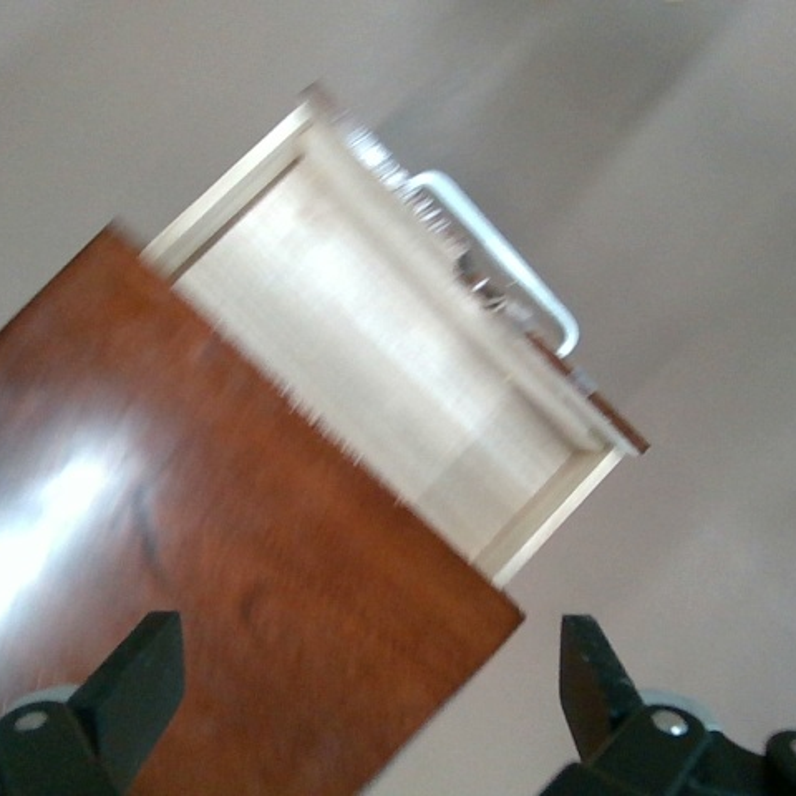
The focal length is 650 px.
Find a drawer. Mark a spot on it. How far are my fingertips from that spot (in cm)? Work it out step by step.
Where the fingertips would meet: at (371, 648), depth ≈ 16.4 cm
Drawer: at (357, 281), depth ≈ 47.3 cm
Ahead = object depth - fingertip depth = 47.3 - 16.4 = 30.9 cm
Right of the fingertips ≈ -2.9 cm
Down from the fingertips ≈ -15.3 cm
Distance = √(ahead² + right² + down²) = √(30.9² + (-2.9)² + (-15.3)²) = 34.6 cm
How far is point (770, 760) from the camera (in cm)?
9.7
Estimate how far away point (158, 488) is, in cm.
36.7
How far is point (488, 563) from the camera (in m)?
0.467
